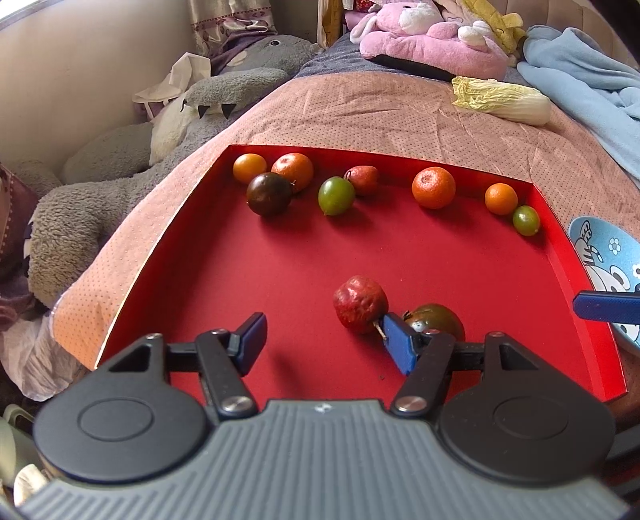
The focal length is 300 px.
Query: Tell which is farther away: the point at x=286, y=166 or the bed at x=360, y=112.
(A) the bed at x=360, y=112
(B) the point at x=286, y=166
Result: A
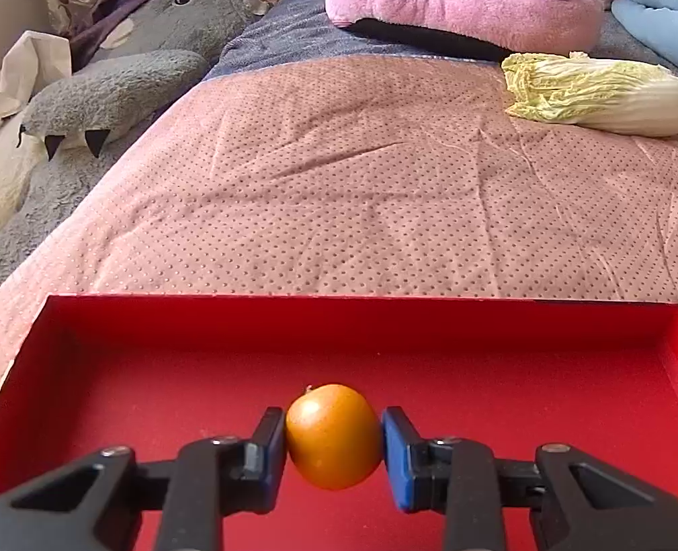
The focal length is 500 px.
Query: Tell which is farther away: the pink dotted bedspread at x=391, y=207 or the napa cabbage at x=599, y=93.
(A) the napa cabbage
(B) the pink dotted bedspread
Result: A
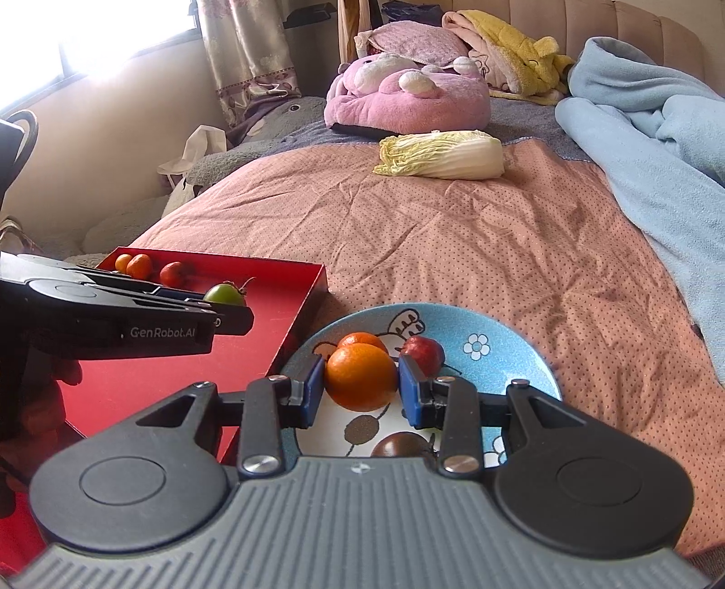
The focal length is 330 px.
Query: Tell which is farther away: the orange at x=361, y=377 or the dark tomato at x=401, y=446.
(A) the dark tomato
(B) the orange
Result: A
